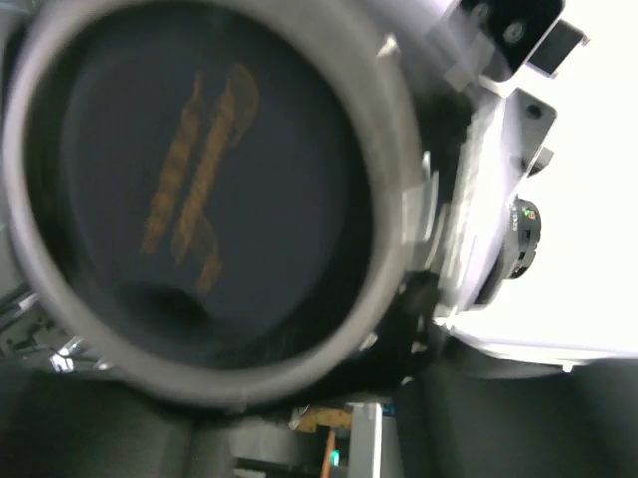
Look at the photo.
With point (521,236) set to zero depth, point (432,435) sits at -0.173 meters.
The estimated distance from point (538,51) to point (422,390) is 0.184 meters.
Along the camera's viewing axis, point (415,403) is 0.083 meters out.
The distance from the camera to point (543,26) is 0.180 meters.
